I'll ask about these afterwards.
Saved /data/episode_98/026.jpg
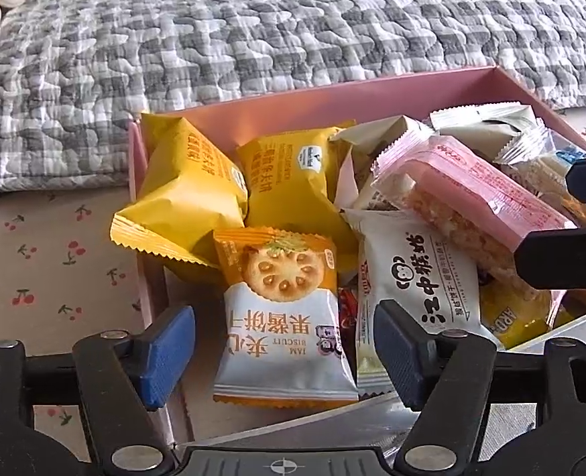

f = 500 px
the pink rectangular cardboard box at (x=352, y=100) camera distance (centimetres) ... 30.1
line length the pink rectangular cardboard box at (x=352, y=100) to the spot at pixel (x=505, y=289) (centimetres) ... 15.9
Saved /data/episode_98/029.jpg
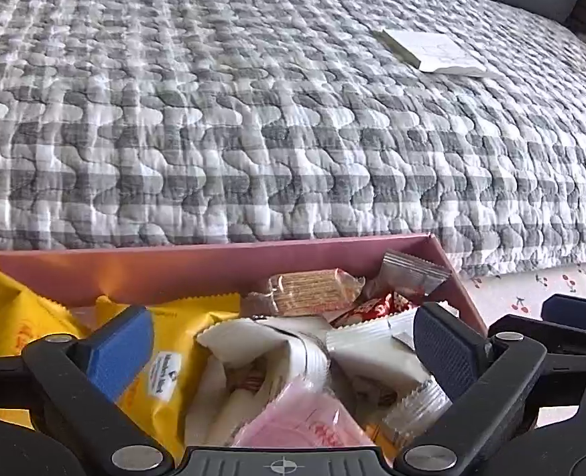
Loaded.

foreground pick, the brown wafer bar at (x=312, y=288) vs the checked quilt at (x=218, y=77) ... brown wafer bar
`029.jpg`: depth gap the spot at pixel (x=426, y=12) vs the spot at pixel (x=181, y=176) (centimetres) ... 28.8
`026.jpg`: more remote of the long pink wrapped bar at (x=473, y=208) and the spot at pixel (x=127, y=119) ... spot at pixel (x=127, y=119)
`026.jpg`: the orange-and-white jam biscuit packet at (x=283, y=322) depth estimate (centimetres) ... 17.1
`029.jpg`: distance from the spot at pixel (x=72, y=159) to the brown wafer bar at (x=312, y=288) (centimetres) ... 15.1
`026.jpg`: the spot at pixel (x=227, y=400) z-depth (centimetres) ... 15.9
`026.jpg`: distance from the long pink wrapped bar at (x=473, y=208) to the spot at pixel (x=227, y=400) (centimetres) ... 11.5
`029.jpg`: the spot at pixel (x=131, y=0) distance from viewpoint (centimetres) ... 43.0
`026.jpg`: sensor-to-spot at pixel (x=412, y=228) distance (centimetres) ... 20.6
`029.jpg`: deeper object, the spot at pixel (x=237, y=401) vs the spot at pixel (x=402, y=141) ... spot at pixel (x=402, y=141)
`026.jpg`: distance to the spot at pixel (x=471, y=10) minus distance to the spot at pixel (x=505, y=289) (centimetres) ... 16.0
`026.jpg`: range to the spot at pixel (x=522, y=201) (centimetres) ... 19.0
